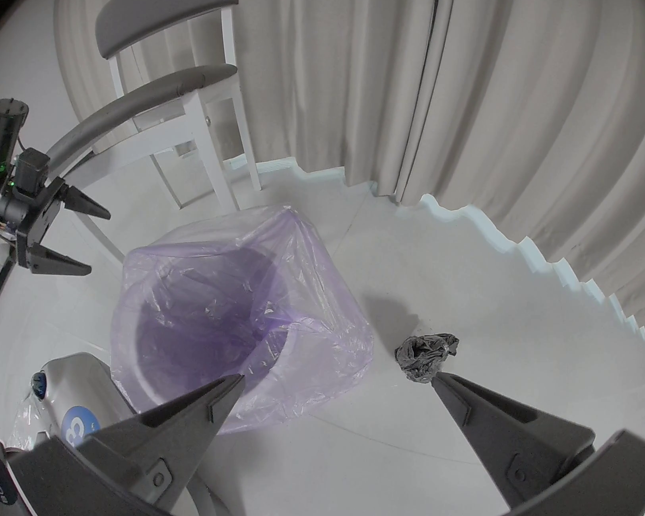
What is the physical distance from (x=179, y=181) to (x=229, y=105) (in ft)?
1.371

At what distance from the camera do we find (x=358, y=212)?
668 millimetres

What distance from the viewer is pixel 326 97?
0.575 meters

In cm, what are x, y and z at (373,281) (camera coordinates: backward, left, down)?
(-50.8, -12.8, 5.8)

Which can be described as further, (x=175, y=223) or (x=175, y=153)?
(x=175, y=153)

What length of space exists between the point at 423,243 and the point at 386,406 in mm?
455

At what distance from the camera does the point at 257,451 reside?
28.7cm

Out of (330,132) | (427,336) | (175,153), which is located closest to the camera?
(427,336)

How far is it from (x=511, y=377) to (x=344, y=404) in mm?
411

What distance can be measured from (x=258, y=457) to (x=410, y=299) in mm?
483

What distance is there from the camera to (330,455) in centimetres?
28.0

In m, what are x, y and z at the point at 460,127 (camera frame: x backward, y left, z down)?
(-0.456, -0.380, -0.378)

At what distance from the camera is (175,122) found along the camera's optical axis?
0.753 feet

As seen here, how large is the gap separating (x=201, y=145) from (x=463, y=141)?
62.9 cm

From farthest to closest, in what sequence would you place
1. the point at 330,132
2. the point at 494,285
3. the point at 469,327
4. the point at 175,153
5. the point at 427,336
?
the point at 175,153, the point at 330,132, the point at 494,285, the point at 469,327, the point at 427,336

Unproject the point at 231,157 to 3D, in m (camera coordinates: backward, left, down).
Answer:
(-0.878, 0.424, -0.471)

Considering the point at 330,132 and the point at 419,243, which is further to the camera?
the point at 330,132

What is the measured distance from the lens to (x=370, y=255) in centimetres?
55.9

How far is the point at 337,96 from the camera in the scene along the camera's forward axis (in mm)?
577

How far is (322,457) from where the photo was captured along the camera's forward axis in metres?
0.279

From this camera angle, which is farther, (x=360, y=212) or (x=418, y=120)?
(x=360, y=212)

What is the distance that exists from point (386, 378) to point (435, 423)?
0.466 ft

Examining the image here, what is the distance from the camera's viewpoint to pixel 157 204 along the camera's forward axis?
0.763m
